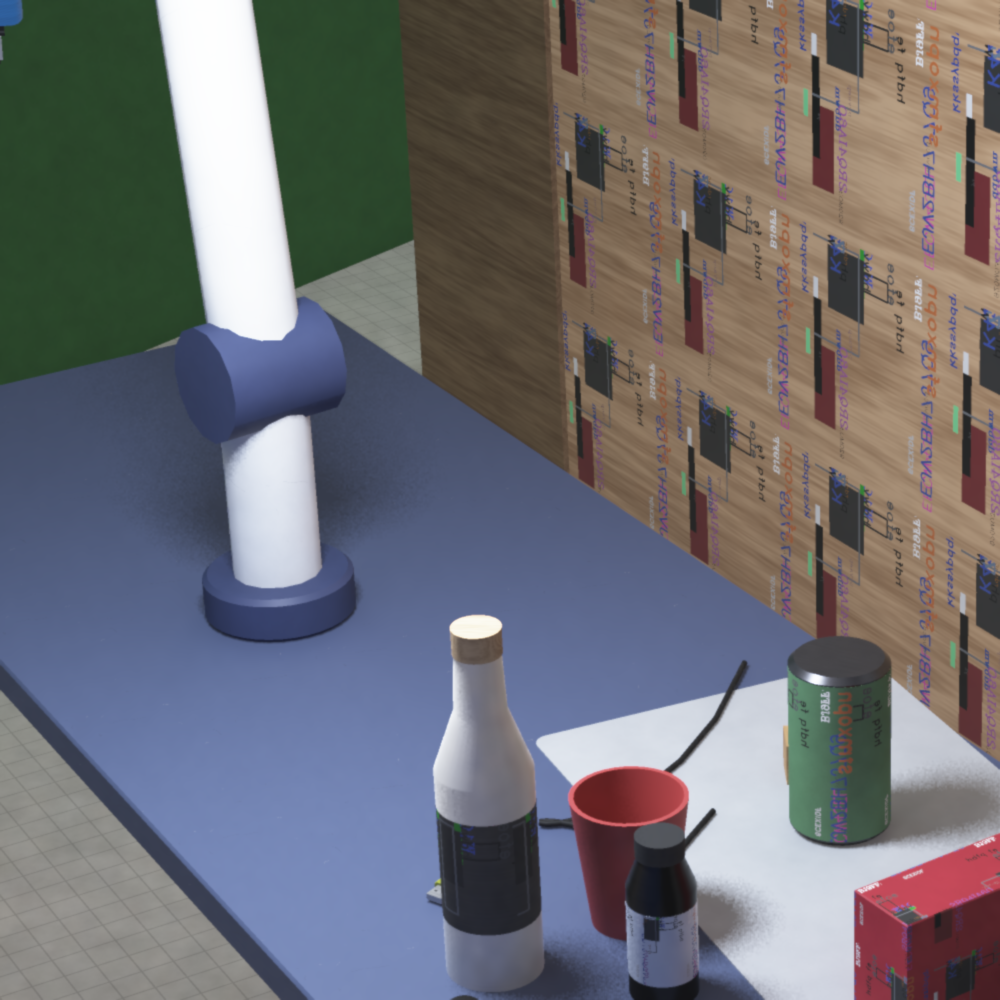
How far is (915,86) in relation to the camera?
248.3 centimetres

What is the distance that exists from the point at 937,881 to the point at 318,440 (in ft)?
3.21

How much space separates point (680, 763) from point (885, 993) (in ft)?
1.10

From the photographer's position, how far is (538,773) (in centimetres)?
213.6

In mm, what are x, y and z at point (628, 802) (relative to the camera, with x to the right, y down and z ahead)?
(80, 189, 1964)

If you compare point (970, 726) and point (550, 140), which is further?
point (550, 140)

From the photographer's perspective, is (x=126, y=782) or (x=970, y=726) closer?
(x=126, y=782)

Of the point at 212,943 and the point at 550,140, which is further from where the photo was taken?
the point at 550,140

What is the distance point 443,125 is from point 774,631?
8.413 feet

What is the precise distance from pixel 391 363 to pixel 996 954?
1.14 metres

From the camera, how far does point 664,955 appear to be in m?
1.85

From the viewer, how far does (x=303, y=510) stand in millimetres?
2327

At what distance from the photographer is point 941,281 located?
2.52 metres

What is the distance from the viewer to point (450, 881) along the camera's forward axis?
1875mm

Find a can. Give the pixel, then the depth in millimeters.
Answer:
(839, 740), 1991 millimeters

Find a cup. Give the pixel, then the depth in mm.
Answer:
[613, 829], 1895 mm

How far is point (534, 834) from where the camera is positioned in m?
1.87

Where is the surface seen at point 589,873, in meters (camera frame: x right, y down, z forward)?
(0.055, 0.229, 1.928)

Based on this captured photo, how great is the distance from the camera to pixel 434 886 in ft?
6.57
